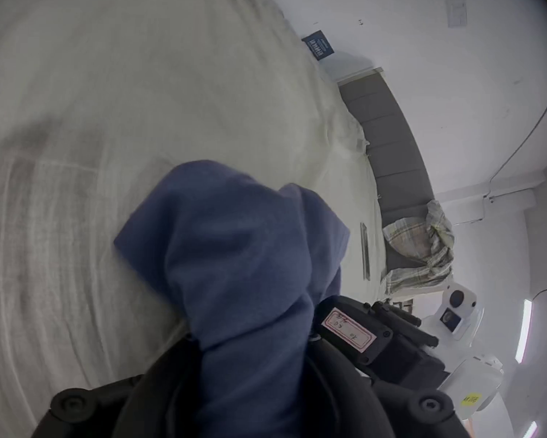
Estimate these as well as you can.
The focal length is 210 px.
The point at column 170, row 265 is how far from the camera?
About 8.0 centimetres.

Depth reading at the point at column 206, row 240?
The depth is 8.4 centimetres.

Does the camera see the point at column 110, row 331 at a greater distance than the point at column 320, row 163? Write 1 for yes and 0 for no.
0

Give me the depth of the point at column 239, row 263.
I'd say 8.3 centimetres.

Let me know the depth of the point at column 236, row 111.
About 15.0 centimetres.

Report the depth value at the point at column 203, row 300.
Approximately 7.7 centimetres.

